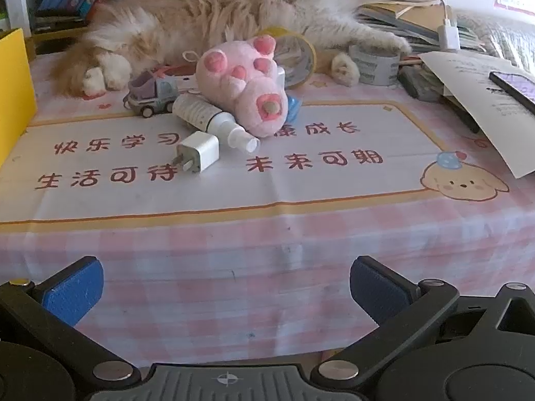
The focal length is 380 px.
<question>Using a depth slice that isolates whichever of the tape roll and the white charger plug is nearer, would the slice contain the white charger plug?</question>
<answer>yes</answer>
<question>Someone says the white charger plug is nearer to the camera than the fluffy cat. Are they right?</question>
<answer>yes</answer>
